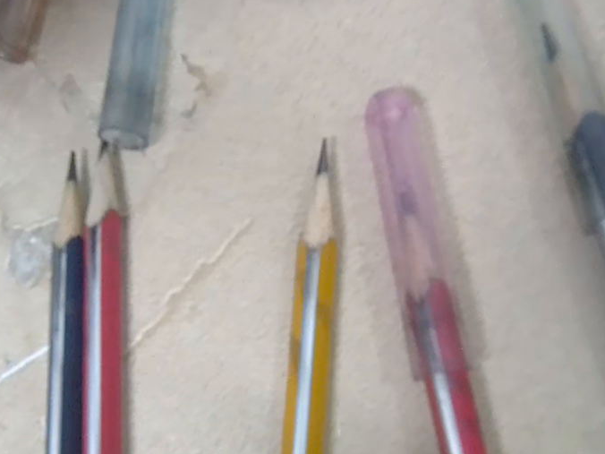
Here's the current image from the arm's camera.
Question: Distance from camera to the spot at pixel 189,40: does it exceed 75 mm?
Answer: Yes.

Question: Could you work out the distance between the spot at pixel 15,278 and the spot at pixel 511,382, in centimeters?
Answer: Estimated: 10.0 cm.

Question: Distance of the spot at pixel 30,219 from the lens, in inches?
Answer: It's about 5.1 in away.

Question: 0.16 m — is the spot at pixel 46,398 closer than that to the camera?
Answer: Yes.

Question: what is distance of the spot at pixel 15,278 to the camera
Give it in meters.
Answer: It's roughly 0.127 m from the lens.

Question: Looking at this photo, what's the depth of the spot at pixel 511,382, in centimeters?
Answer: 9.8 cm from the camera.

